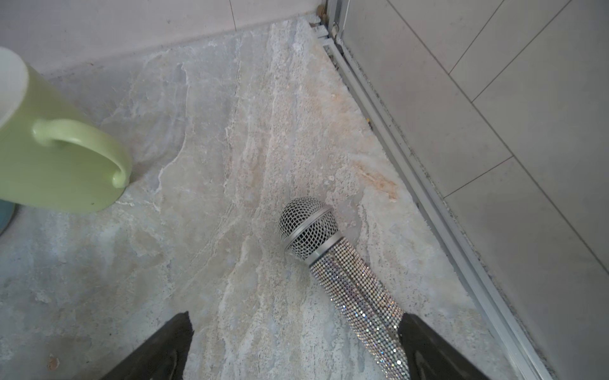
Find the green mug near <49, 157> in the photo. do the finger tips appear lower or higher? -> Lower.
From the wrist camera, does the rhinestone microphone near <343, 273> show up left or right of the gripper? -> Right.
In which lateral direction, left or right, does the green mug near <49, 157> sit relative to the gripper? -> Left.
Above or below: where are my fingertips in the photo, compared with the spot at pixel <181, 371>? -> Above.
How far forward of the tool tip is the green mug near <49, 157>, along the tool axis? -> 0.076 m.
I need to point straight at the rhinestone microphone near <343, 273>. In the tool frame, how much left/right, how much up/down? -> 0.033 m to the right, 0.024 m down.
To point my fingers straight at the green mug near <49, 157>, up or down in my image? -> Up.
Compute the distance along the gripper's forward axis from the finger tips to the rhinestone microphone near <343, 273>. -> 0.053 m.
